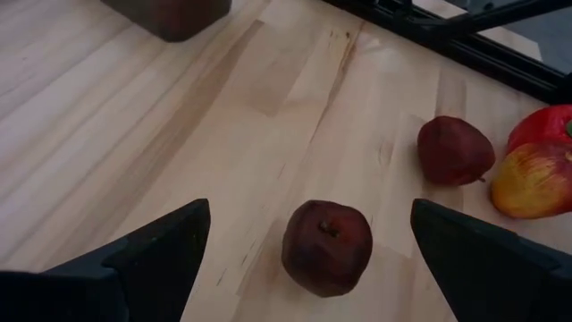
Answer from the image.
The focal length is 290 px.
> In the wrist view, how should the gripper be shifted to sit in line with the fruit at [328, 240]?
right: 16 mm, down: 56 mm
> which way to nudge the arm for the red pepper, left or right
right
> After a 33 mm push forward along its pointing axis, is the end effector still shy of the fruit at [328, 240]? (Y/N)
Y
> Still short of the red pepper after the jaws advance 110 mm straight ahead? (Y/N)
Y
